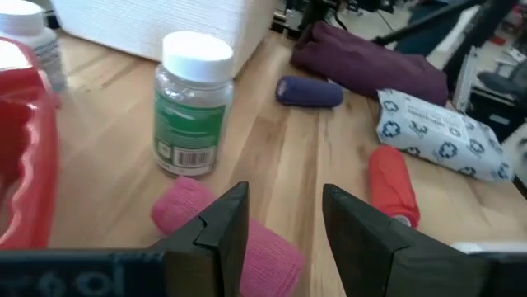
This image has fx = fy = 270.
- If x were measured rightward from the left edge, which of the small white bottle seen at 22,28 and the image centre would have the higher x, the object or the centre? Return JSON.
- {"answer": "the centre"}
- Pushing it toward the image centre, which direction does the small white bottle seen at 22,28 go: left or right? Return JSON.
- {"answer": "right"}
